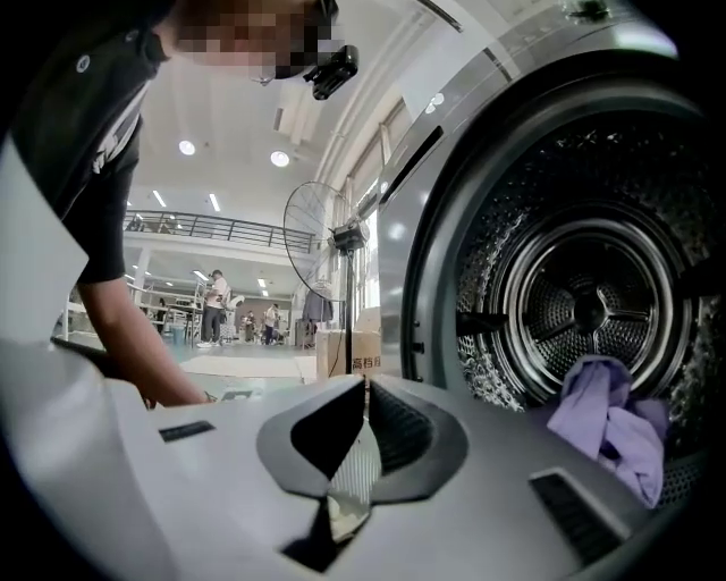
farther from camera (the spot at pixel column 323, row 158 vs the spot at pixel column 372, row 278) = the spot at pixel column 323, row 158
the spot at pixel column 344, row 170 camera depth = 3.74 m
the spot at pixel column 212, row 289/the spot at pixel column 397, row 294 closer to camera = the spot at pixel column 397, row 294
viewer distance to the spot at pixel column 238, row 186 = 3.60 m
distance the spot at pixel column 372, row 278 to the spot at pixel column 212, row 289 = 3.07 m
